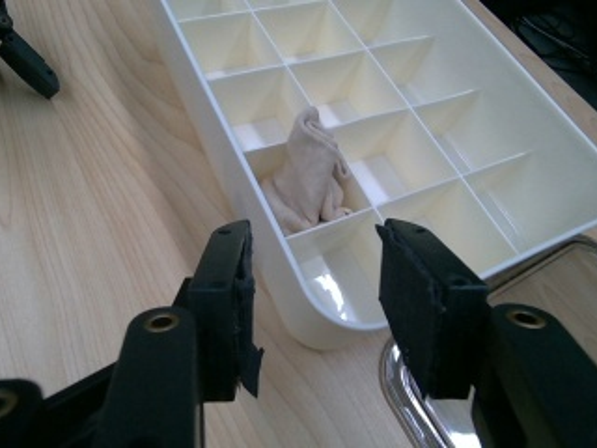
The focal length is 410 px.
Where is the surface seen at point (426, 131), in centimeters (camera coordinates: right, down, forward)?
(8.1, -5.9, 26.2)

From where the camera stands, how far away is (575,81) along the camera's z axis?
1435mm

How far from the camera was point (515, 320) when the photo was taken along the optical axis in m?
0.069

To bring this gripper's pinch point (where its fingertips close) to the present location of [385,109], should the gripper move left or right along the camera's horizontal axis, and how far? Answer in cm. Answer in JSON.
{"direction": "right", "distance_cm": 5.7}

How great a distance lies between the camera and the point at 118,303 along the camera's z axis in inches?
8.74

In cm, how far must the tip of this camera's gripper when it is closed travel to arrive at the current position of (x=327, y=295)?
13.8

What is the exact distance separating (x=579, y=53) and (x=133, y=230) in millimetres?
1761

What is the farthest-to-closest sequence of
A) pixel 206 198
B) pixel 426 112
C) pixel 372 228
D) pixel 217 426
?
pixel 426 112 → pixel 206 198 → pixel 372 228 → pixel 217 426

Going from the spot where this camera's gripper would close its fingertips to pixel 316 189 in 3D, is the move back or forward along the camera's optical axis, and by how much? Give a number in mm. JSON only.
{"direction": "forward", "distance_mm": 106}

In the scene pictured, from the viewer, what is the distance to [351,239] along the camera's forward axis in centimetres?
25.2

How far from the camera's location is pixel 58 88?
26.5cm

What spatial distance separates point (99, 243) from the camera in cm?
23.6

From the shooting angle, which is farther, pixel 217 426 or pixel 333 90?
pixel 333 90

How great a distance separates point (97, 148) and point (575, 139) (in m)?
0.300

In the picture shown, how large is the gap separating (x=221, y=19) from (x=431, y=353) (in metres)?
0.275

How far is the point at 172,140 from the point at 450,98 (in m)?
0.194

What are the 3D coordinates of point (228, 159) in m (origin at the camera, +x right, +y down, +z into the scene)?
(-0.037, -0.034, 0.214)

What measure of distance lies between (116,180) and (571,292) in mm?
313

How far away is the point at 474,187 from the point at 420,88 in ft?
0.352

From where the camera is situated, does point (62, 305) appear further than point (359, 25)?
No

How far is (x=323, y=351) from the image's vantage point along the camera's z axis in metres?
0.231

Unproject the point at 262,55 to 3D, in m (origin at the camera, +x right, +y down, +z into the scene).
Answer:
(-0.027, -0.122, 0.293)

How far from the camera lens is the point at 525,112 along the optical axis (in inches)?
10.54

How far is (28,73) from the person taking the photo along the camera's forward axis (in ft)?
0.851

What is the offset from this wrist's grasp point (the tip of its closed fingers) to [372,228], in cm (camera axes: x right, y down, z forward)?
(3.8, -0.4, 12.2)

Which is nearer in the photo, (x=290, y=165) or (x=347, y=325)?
(x=347, y=325)

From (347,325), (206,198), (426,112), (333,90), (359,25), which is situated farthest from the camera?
(359,25)
